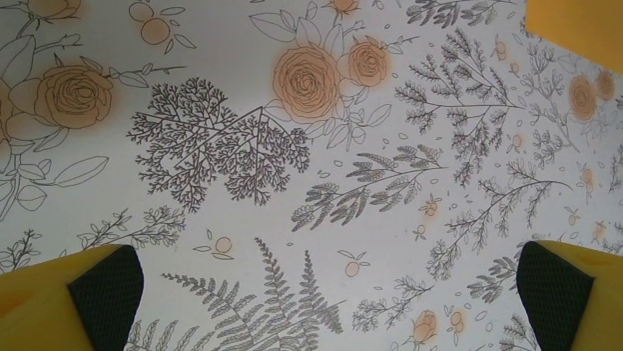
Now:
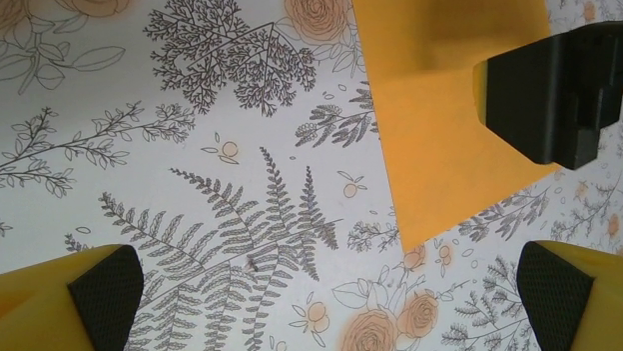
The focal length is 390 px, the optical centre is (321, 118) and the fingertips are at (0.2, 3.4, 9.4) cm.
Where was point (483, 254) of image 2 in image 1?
[498, 315]
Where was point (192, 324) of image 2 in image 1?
out of view
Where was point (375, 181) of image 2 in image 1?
[378, 255]
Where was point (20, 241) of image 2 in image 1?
out of view
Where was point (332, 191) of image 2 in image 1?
[334, 272]
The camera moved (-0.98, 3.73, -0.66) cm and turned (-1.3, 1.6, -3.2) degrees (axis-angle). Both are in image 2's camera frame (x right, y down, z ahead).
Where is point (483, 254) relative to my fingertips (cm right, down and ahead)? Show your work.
Same point in image 1: (498, 315)
Lens distortion: small
Without the rotation = (498, 315) rotated by (1.3, -1.6, 3.2) degrees = (472, 311)
Parallax in y = 311 - 254 = 57 px
Pixels from centre = 311 - 118 = 193 px
Depth = (focal length * move down - pixels from centre * move ahead) / parallax = (390 * 3.73 - 193 * (-0.66)) / 57 = (1454.7 - (-127.38)) / 57 = 1582.08 / 57 = 27.8 cm
Right of the camera ~ 11.7 cm
Down from the camera ~ 9.7 cm
From the fingertips = (right, down, depth) - fingertips = (11.7, 9.7, 27.8) - (0.2, 3.4, 9.4) = (11.5, 6.3, 18.4) cm
If I closed now, would that point be between the fingertips? no
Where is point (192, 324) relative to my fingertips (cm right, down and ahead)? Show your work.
Same point in image 1: out of view, so can't triangulate
Depth by eye ~ 17.6 cm
Right of the camera = (x - centre x) * depth / focal length = (192 - 321) * 17.6 / 390 = -5.8 cm
Down from the camera = (y - centre y) * depth / focal length = (324 - 118) * 17.6 / 390 = 9.3 cm
From the fingertips = (right, down, depth) - fingertips = (-5.8, 9.3, 17.6) - (0.2, 3.4, 9.4) = (-6.0, 5.9, 8.2) cm
If I closed now, would that point be between the fingertips? no
